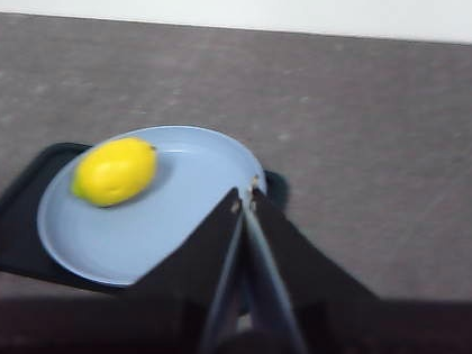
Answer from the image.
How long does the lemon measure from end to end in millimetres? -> 80 mm
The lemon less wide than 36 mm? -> no
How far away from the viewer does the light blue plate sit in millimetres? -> 439 mm
